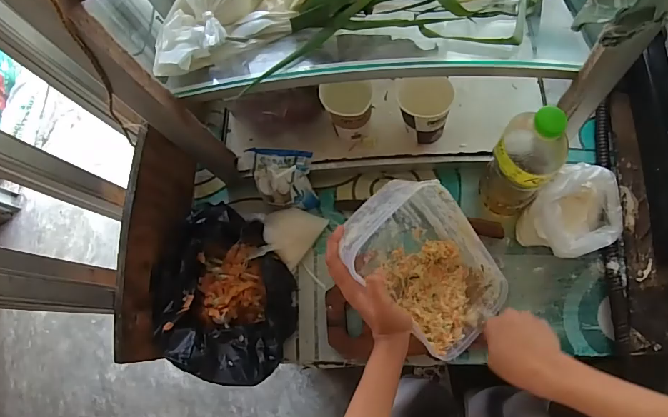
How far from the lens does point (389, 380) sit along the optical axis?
1.389 ft

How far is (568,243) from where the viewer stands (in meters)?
0.49

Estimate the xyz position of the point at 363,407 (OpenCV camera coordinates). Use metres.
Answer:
(0.025, 0.197, 0.405)

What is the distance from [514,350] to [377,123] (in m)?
0.39

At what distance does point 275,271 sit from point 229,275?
0.07m

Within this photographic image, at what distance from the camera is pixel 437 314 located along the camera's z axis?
20.02 inches

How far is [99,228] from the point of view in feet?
5.61

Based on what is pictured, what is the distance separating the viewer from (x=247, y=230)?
603mm

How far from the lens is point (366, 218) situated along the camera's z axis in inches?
18.02

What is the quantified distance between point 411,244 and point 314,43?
26.8cm

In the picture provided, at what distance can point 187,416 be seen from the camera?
4.728ft

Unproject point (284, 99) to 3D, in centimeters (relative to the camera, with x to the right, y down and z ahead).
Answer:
(-7.0, -14.5, 57.4)

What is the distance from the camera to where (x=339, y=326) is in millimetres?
594

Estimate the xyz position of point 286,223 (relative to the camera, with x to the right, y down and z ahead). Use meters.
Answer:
(-0.067, 0.020, 0.619)

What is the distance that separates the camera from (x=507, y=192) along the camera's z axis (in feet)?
1.91
